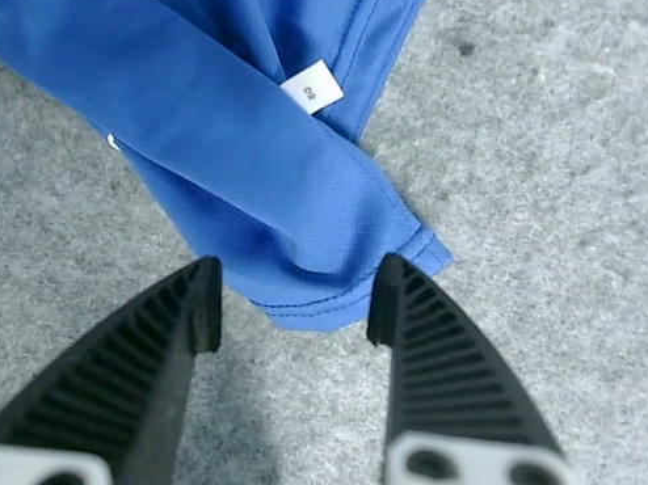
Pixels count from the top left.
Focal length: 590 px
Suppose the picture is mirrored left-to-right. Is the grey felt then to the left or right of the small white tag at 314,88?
left
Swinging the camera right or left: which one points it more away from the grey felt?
left
